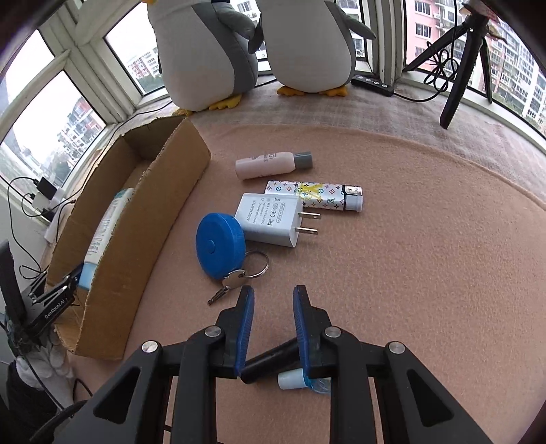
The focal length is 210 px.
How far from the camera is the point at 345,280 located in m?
0.14

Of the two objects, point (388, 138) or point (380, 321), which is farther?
point (388, 138)

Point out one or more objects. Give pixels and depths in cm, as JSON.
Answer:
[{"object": "white power adapter", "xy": [273, 223], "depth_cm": 14.7}, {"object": "key", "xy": [226, 286], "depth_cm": 15.2}, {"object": "pink blanket", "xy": [410, 273], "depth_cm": 12.9}, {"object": "blue tape measure", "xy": [218, 247], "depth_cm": 14.7}, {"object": "black cylinder", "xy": [270, 364], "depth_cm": 11.4}, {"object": "small white bottle", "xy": [270, 164], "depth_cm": 18.2}]

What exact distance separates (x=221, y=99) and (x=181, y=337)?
1.106 feet

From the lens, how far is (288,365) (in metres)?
0.11

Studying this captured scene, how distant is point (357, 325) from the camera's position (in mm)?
125

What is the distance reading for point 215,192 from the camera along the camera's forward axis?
20.4 cm

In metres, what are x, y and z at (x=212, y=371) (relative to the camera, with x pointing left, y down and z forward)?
(0.022, 0.047, 0.061)

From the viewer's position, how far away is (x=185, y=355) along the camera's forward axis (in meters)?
0.06

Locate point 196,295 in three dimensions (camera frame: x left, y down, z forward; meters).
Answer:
(0.065, 0.048, 0.162)

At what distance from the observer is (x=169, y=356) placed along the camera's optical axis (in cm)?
6.5

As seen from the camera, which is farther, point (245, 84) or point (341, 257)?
point (245, 84)

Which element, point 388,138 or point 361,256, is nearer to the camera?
point 361,256

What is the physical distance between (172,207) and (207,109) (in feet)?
0.74

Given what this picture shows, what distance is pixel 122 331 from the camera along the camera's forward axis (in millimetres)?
149

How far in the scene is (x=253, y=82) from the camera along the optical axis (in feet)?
0.88

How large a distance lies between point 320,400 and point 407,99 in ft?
1.19

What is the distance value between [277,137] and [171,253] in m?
0.17
